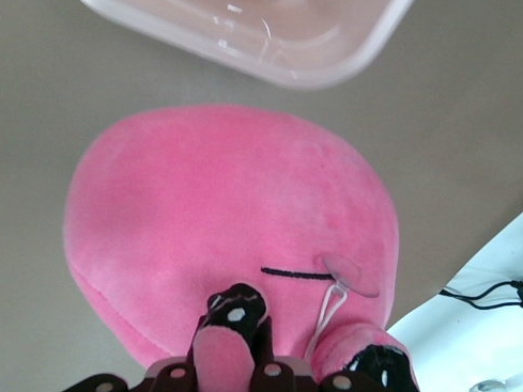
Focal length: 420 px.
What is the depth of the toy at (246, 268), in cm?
19.7
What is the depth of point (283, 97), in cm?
47.7
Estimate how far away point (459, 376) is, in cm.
99.6
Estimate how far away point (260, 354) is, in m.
0.13
